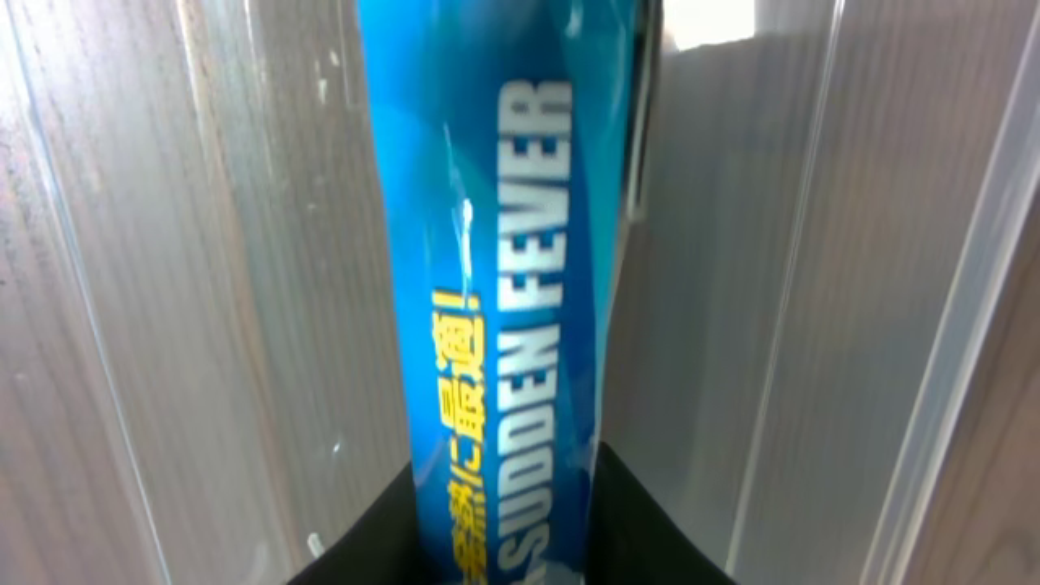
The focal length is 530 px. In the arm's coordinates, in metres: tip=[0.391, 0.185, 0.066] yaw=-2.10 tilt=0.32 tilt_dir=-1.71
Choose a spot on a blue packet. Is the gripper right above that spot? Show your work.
Blue packet: at (537, 189)
Spot straight below the gripper: (444, 329)
Gap right in the picture ≈ -0.005 m (as if seen from straight overhead; perspective puts the point's pixel right of the landing spot)
Gap up in the picture ≈ 0.055 m
Picture right, in the arm's axes = (cos(yaw), sin(yaw)) = (cos(-2.10), sin(-2.10)) = (-0.505, -0.863)
Picture up, in the arm's axes = (-sin(yaw), cos(yaw)) = (0.863, -0.505)
Move = gap right * picture right + gap up * picture up = -0.005 * (-0.505, -0.863) + 0.055 * (0.863, -0.505) = (0.050, -0.023) m
Target = tip + move = (0.391, 0.185) + (0.050, -0.023) = (0.441, 0.162) m
Distance to move = sqrt(0.050^2 + (-0.023)^2) = 0.055 m
Lined up (within 0.02 m)? 0.055 >= 0.02, so no
